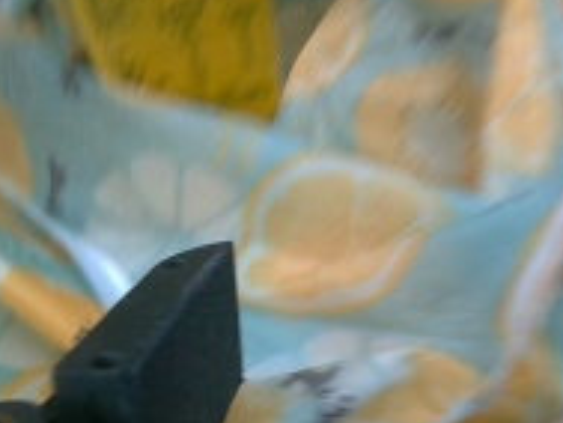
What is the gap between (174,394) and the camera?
78 millimetres

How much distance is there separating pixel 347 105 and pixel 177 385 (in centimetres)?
16.0

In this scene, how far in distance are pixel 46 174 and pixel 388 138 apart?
0.108 metres

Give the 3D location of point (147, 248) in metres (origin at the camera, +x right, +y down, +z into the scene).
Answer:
(-0.038, 0.011, 0.203)

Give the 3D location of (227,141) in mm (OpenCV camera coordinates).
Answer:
(-15, -21, 204)

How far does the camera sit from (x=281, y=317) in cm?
17.5

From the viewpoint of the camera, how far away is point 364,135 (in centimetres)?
21.8

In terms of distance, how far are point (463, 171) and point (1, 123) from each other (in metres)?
0.148

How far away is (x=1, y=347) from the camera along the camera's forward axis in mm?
190

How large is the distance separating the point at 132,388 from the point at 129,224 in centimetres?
14.2

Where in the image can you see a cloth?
[352, 224]

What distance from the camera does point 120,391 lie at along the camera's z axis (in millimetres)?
69

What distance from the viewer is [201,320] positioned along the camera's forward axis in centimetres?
8.7

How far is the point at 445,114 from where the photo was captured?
215 mm

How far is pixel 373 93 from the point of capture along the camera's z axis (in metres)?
0.225
